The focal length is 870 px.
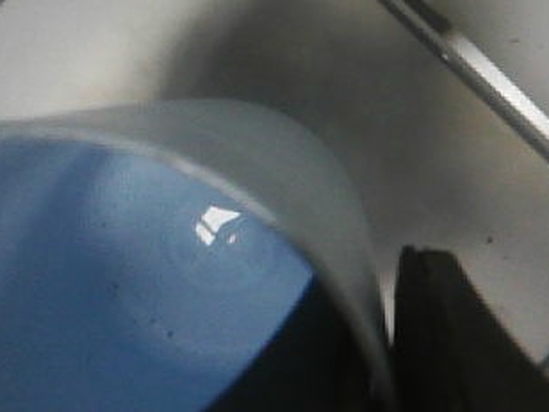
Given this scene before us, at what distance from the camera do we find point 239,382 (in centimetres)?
8.9

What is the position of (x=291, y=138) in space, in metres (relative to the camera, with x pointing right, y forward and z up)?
(0.003, 0.179, 0.014)

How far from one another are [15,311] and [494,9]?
126 millimetres

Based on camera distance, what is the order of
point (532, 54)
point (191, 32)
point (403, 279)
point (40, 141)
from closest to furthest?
1. point (403, 279)
2. point (40, 141)
3. point (191, 32)
4. point (532, 54)

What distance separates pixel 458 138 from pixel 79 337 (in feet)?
0.28

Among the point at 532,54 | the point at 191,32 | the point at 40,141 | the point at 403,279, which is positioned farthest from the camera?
the point at 532,54

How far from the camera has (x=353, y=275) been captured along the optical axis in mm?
123

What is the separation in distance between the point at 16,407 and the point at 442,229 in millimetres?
87

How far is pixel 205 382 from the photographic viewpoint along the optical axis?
19.0 cm

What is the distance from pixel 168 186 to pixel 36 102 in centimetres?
3.2

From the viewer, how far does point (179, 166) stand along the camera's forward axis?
5.74 inches

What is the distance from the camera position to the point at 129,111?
180mm

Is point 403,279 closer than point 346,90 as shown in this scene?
Yes

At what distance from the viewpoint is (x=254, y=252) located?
19.6 cm

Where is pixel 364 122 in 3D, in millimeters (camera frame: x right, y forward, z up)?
(19, 183, 18)

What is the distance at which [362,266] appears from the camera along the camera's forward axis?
0.14m

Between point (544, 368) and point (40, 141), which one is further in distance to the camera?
point (544, 368)

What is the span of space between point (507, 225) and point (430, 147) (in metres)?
0.02

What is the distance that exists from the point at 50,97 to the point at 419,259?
4.01 inches

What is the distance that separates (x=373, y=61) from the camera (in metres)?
0.18

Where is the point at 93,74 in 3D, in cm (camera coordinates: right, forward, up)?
(-3.8, 18.9, 2.8)

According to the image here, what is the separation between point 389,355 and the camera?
109 millimetres
